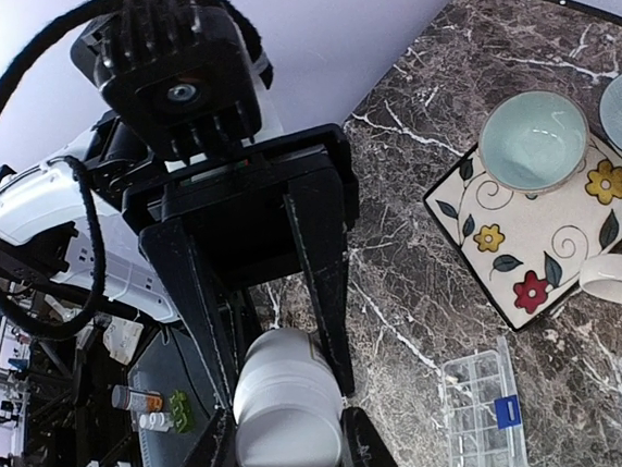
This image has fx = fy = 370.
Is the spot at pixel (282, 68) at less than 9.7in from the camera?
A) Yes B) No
B
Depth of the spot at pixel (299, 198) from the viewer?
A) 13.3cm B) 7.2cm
A
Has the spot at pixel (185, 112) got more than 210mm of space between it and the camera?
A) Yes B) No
B
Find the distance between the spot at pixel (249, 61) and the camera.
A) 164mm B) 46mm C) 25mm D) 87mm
D
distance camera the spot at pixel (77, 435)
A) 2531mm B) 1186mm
A
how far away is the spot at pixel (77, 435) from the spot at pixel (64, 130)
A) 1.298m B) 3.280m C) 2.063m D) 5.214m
B
